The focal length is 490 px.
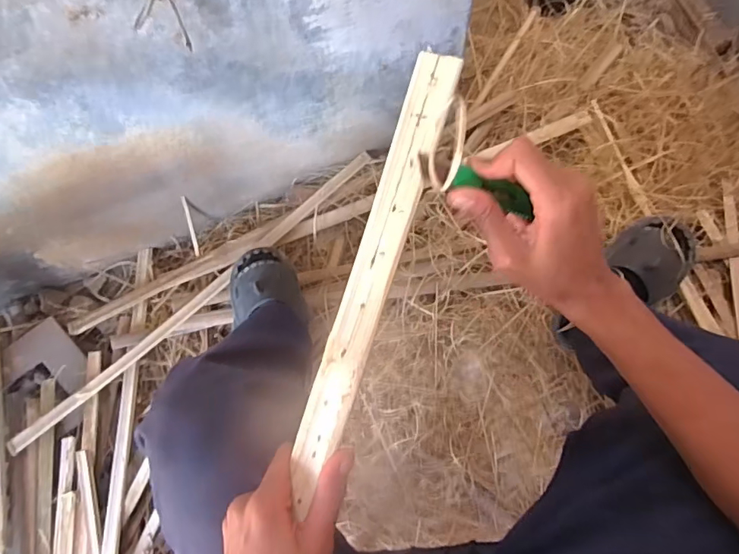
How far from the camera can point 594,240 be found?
35.1cm

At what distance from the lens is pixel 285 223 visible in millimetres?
1006

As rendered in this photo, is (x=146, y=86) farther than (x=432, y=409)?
No

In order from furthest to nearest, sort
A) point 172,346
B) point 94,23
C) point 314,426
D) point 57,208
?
point 172,346 > point 57,208 > point 94,23 > point 314,426

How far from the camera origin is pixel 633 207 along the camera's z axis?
92.4cm

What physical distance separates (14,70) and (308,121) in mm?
428

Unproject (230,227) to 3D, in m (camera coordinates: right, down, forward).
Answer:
(-0.294, -0.105, 1.047)

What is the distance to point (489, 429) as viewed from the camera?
0.894 metres

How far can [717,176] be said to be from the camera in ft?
3.096

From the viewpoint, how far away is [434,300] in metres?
0.926

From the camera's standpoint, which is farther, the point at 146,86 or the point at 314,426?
the point at 146,86

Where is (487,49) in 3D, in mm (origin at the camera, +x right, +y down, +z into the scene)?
(264, -511, 1111)

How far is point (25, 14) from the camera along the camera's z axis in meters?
0.553

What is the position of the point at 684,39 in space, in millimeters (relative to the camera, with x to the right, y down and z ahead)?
(686, -518, 1076)

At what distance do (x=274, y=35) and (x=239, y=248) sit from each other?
17.10 inches

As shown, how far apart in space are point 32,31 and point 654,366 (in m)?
0.722

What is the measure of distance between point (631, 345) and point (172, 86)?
0.678m

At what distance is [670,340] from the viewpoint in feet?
1.195

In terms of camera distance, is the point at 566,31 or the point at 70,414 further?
the point at 566,31

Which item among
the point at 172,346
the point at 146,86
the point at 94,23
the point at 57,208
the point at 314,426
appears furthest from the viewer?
the point at 172,346

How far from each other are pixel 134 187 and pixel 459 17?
622mm

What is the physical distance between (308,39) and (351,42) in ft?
0.238

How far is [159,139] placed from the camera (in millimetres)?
795
